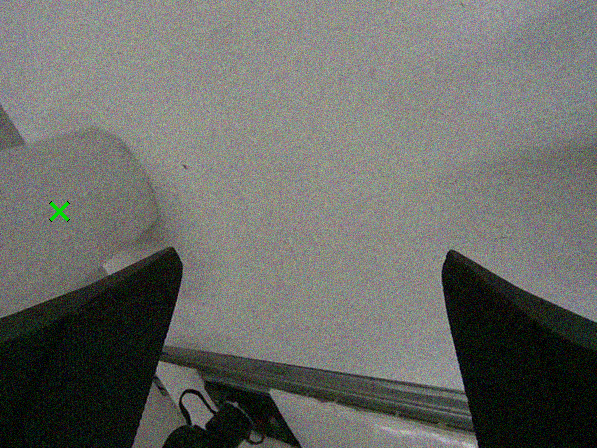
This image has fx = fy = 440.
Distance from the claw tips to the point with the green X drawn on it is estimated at seventeen inches.
